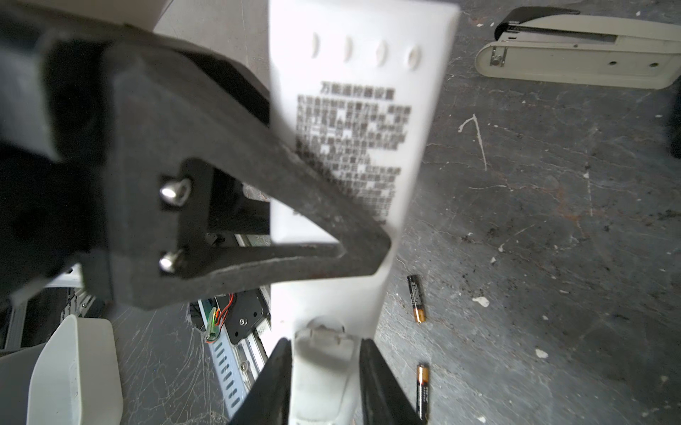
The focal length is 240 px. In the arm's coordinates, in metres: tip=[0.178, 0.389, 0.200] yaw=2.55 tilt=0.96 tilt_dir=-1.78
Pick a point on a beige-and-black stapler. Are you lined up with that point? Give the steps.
Beige-and-black stapler: at (575, 66)
Going straight down, the gripper lands at: (323, 349)
Error right in the picture ~ 0.194 m
Error up in the picture ~ 0.223 m
Picture right, in the arm's axes = (cos(yaw), sin(yaw)) = (cos(2.55), sin(2.55)) = (-0.830, 0.558)
Picture up, in the arm's axes = (-sin(yaw), cos(yaw)) = (-0.558, -0.830)
Move = error right * picture right + error up * picture up = 0.194 * (-0.830, 0.558) + 0.223 * (-0.558, -0.830) = (-0.285, -0.077) m
Target = tip + move = (0.178, 0.389) + (-0.285, -0.077) = (-0.107, 0.312) m
Distance to move = sqrt((-0.285)**2 + (-0.077)**2) = 0.295 m
Lined up (within 0.02 m)? 0.295 >= 0.02, so no
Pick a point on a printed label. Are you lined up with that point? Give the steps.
Printed label: at (354, 128)
Going straight down, the gripper lands at: (323, 349)
Error right in the picture ~ 0.032 m
Error up in the picture ~ 0.058 m
Picture right, in the arm's axes = (cos(yaw), sin(yaw)) = (cos(2.55), sin(2.55)) = (-0.830, 0.558)
Picture up, in the arm's axes = (-sin(yaw), cos(yaw)) = (-0.558, -0.830)
Move = error right * picture right + error up * picture up = 0.032 * (-0.830, 0.558) + 0.058 * (-0.558, -0.830) = (-0.059, -0.030) m
Target = tip + move = (0.178, 0.389) + (-0.059, -0.030) = (0.119, 0.359) m
Distance to move = sqrt((-0.059)**2 + (-0.030)**2) = 0.066 m
Lined up (within 0.02 m)? 0.066 >= 0.02, so no
